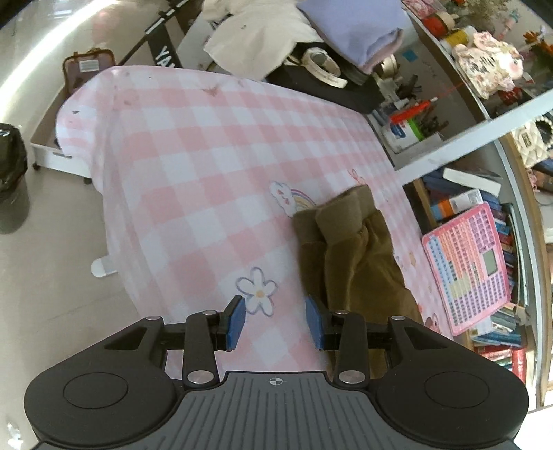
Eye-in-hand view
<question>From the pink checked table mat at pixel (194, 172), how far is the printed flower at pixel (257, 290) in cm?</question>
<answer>10.6 cm</answer>
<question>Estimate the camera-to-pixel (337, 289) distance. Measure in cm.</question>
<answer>20.9 cm</answer>
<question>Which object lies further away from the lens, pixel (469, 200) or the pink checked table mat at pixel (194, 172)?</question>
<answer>pixel (469, 200)</answer>
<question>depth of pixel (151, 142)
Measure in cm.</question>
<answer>17.4 cm</answer>
